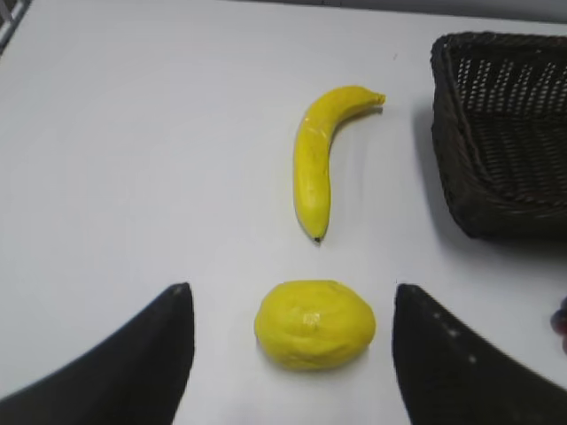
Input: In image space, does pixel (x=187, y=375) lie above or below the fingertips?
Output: below
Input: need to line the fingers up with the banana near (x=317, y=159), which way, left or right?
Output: right
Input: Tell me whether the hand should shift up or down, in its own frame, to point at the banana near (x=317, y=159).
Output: down
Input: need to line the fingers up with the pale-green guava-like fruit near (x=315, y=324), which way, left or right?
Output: right
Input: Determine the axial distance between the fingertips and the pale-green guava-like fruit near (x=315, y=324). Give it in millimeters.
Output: 133mm
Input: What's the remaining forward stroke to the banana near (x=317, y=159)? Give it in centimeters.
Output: 27.1cm
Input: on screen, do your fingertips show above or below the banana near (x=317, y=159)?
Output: below
